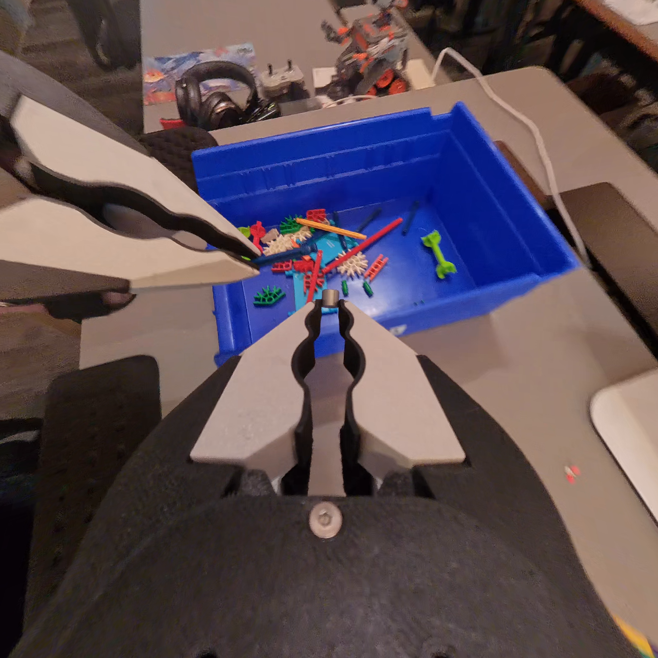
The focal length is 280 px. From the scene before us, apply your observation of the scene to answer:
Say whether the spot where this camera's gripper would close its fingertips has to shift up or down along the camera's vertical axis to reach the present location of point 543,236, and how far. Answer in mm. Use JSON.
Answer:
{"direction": "up", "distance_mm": 62}

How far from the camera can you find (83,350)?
0.983 feet

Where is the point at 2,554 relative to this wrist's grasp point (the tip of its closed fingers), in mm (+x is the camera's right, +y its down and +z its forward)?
(-337, 247, 132)

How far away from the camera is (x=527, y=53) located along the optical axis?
211.8cm

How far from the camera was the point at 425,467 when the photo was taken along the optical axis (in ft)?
0.204

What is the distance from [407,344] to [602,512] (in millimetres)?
214

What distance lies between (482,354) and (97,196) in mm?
323

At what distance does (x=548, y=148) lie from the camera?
0.403m

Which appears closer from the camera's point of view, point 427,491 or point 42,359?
point 427,491

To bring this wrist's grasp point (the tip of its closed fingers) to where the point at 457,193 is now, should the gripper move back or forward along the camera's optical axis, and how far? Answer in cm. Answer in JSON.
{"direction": "forward", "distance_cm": 16.4}

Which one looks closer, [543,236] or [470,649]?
[470,649]

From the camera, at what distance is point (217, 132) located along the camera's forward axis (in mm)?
431

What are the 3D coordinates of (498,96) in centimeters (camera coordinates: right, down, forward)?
(27.7, -37.8, 45.0)

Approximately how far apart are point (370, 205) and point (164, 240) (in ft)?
0.986

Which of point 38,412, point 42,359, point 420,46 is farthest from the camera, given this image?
point 42,359

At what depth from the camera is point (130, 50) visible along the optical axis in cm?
144.0

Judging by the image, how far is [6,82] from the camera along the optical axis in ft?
0.324

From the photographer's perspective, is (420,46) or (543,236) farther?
(420,46)

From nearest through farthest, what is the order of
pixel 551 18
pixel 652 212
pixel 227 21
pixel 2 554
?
pixel 2 554 < pixel 652 212 < pixel 227 21 < pixel 551 18

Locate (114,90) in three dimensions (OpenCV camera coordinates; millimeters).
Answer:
(-1627, -1809, 2099)

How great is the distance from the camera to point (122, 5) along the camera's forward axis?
144.3 centimetres

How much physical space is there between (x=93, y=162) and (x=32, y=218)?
3.3 centimetres

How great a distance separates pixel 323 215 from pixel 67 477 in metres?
0.363

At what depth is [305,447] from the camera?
7.6cm

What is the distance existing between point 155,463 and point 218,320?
0.676ft

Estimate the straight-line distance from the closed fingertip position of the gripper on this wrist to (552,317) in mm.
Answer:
289

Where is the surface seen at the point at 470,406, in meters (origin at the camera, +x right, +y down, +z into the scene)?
(0.039, 0.022, 0.076)
